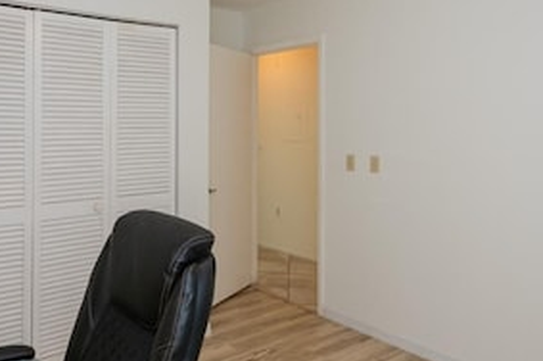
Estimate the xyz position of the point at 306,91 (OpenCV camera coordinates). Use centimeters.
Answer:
(31, -92, 513)

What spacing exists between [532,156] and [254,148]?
6.91 feet

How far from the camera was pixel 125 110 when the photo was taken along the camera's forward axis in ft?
9.42

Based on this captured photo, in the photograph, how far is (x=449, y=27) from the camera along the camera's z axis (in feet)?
9.86

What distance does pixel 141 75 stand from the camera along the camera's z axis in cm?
291

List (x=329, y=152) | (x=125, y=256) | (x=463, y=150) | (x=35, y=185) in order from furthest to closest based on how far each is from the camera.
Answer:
(x=329, y=152) > (x=463, y=150) > (x=35, y=185) > (x=125, y=256)

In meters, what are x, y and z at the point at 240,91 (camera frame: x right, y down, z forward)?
(-0.27, -0.74, 4.06)

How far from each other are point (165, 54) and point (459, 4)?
67.6 inches

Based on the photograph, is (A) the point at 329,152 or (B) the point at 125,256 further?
(A) the point at 329,152

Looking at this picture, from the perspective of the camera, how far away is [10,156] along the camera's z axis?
2447 millimetres

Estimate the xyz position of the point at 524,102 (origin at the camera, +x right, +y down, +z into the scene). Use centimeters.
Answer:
(127, -42, 277)

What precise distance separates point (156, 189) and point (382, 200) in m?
1.46

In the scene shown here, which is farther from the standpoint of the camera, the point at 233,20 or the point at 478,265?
the point at 233,20

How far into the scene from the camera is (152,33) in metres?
2.94

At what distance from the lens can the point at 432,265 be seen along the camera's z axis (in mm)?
3229

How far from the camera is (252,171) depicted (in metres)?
4.29

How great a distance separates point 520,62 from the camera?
9.06 ft

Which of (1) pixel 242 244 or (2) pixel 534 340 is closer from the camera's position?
(2) pixel 534 340

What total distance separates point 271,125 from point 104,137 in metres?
2.87

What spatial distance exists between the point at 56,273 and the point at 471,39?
2614mm

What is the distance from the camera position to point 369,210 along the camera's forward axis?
3.53 metres

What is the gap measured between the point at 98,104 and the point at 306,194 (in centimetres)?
284

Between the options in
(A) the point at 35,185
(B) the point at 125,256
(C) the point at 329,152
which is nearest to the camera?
(B) the point at 125,256
